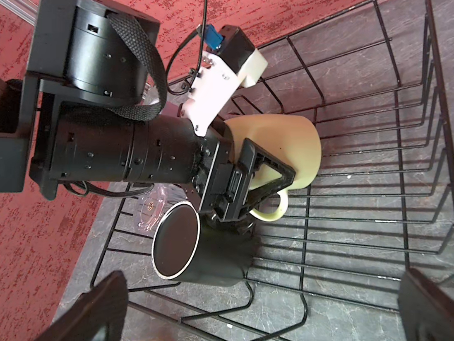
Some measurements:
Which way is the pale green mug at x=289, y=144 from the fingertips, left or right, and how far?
It comes to 3.0 centimetres to the right.

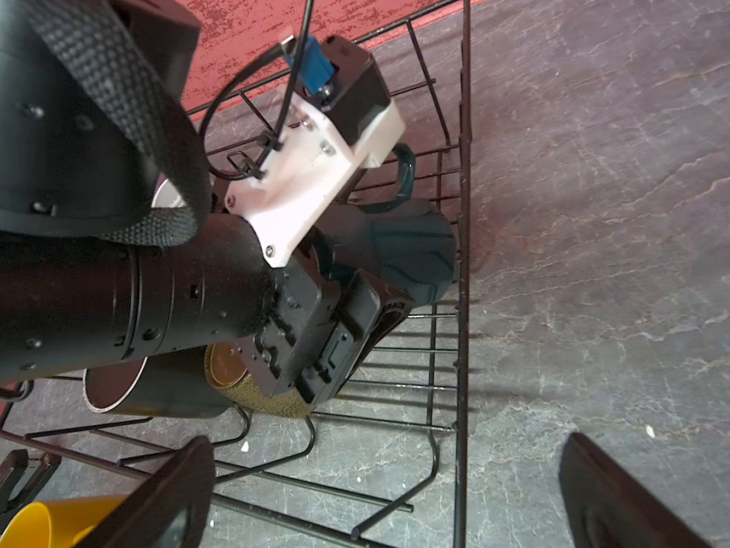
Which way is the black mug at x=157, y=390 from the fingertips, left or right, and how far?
It comes to 17.2 centimetres to the left.

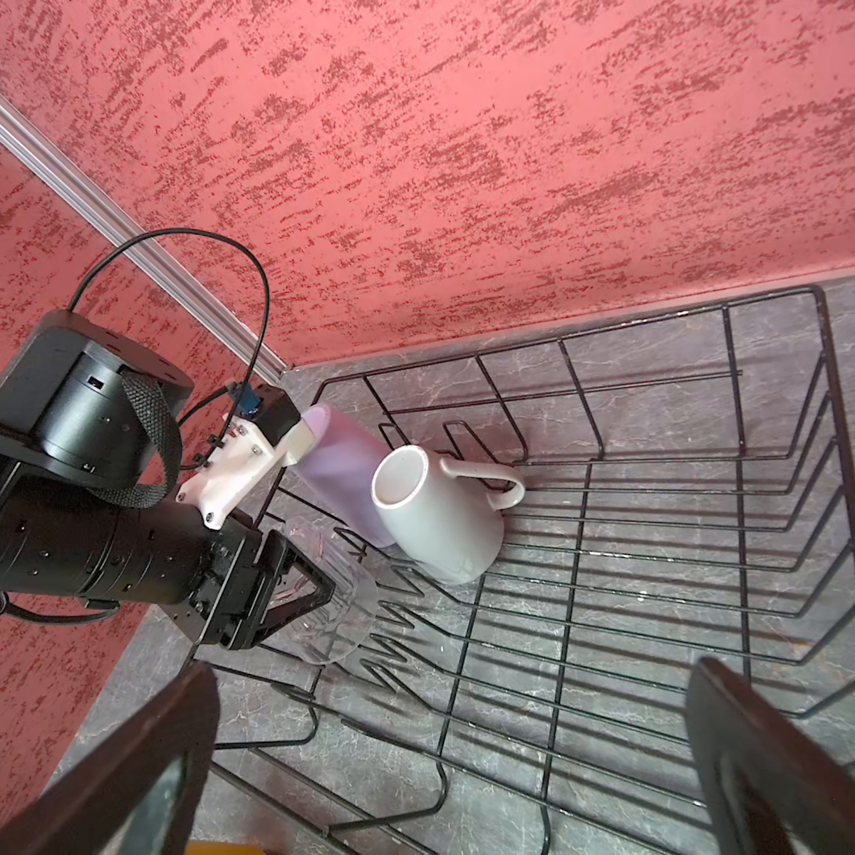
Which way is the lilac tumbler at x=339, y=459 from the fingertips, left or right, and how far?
It comes to 9.4 centimetres to the left.

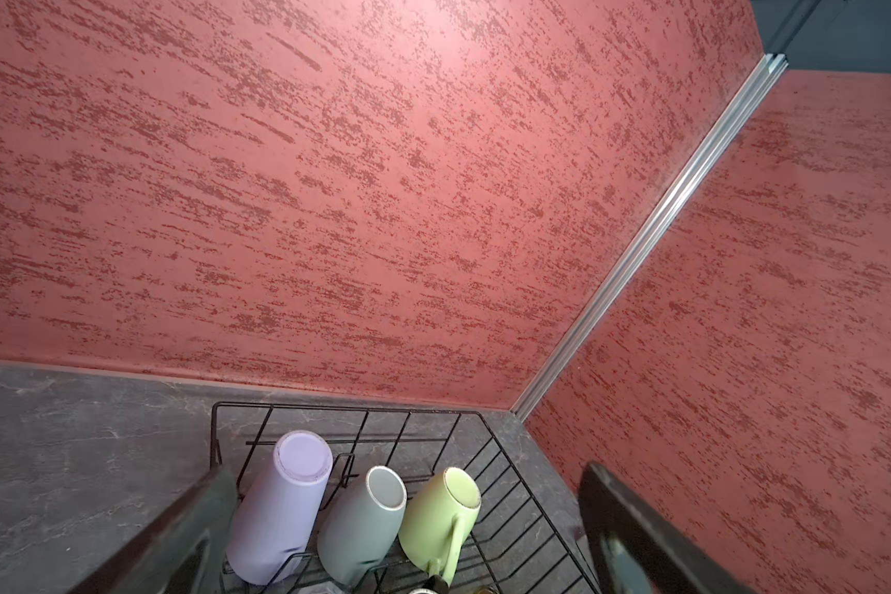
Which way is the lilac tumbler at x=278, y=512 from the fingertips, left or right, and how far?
It comes to 11.9 centimetres to the left.

